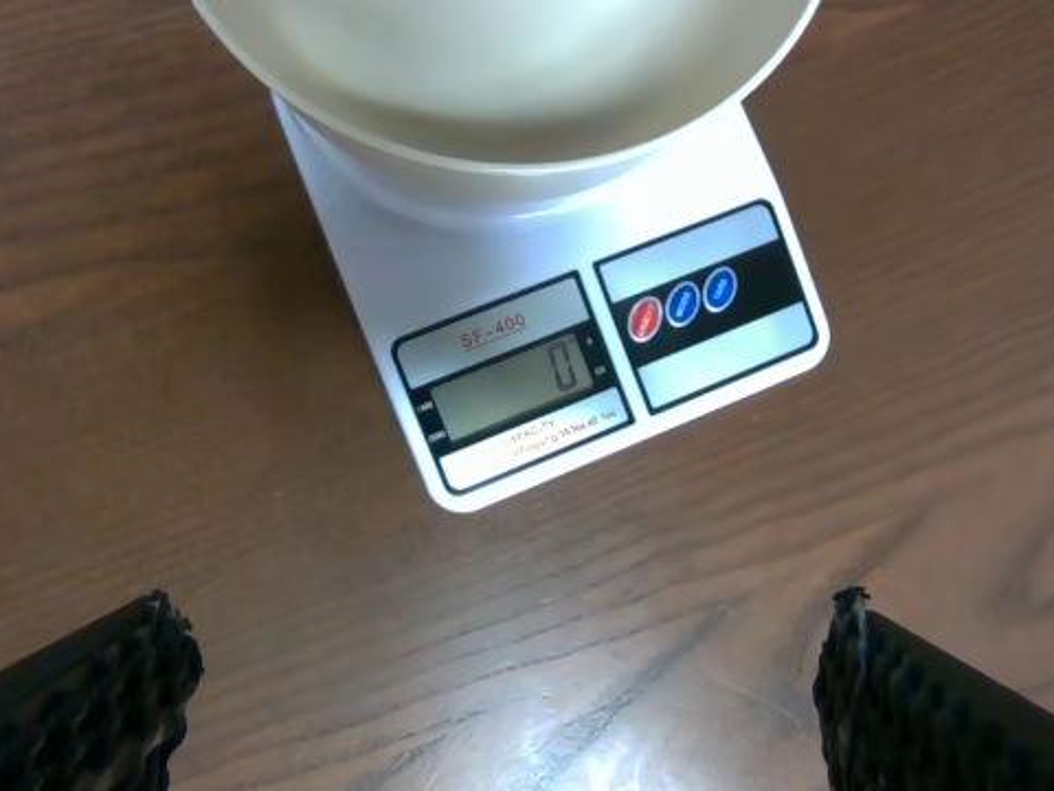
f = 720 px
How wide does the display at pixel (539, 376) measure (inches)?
Close to 0.7 in.
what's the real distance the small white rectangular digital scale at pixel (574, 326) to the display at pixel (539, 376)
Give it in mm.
I get 21 mm.
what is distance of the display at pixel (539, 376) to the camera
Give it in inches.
9.4 in.
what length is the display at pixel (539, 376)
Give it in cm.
Around 5.1 cm long.
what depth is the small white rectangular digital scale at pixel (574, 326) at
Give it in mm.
Its depth is about 240 mm.
